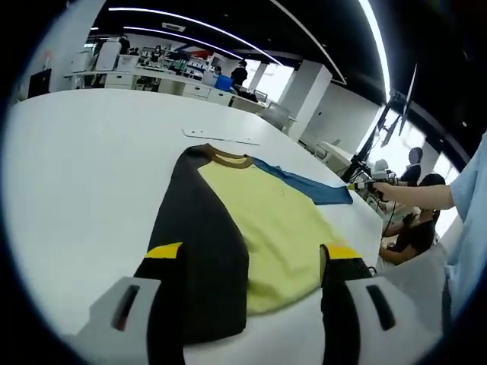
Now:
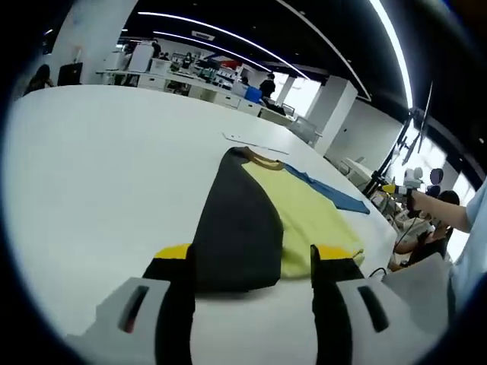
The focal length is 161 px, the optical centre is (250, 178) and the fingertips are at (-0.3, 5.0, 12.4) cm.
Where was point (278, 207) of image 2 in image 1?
[241, 219]
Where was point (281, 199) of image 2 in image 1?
[247, 206]
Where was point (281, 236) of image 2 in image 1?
[247, 263]
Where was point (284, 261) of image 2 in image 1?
[251, 295]
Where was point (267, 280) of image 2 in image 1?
[231, 328]
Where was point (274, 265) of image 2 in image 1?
[237, 307]
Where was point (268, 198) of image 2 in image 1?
[227, 212]
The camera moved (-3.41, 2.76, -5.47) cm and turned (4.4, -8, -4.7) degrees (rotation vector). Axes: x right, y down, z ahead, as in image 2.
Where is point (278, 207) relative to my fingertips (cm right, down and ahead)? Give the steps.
Match in image 1: (241, 219)
Lens distortion: small
With the camera's turn undone = (241, 219) rotated by (-4.4, 8, 4.7) degrees = (260, 233)
Shift in y = 233 − 207 = 26 px
Pixels from centre = 233 − 178 = 55 px
Depth = (focal length × move down − pixels from centre × move ahead) ÷ shift = (161 × 2.76 − 55 × (-5.47)) ÷ 26 = (444.36 − (-300.85)) ÷ 26 = 745.21 ÷ 26 = 28.7 cm
Right of the camera = (x − centre x) × depth ÷ focal length = (278 − 250) × 28.7 ÷ 161 = 5.0 cm
Down from the camera = (y − centre y) × depth ÷ focal length = (207 − 178) × 28.7 ÷ 161 = 5.2 cm
From the fingertips = (right, down, depth) − fingertips = (5.0, 5.2, 28.7) − (-0.3, 5.0, 12.4) = (5.3, 0.2, 16.3) cm
Would closing now pinch that exact spot? no
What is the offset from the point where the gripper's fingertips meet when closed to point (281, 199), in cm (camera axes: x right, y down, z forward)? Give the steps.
Match in image 1: (247, 206)
Lens distortion: small
With the camera's turn undone = (247, 206) rotated by (-4.4, 8, 4.7) degrees = (267, 220)
Shift in y = 220 − 199 = 21 px
Pixels from centre = 220 − 178 = 42 px
Depth = (focal length × move down − pixels from centre × move ahead) ÷ shift = (161 × 2.76 − 42 × (-5.47)) ÷ 21 = (444.36 − (-229.74)) ÷ 21 = 674.1 ÷ 21 = 32.1 cm
Right of the camera = (x − centre x) × depth ÷ focal length = (281 − 250) × 32.1 ÷ 161 = 6.2 cm
Down from the camera = (y − centre y) × depth ÷ focal length = (199 − 178) × 32.1 ÷ 161 = 4.2 cm
From the fingertips = (right, down, depth) − fingertips = (6.2, 4.2, 32.1) − (-0.3, 5.0, 12.4) = (6.5, -0.8, 19.7) cm
Would closing now pinch that exact spot? no
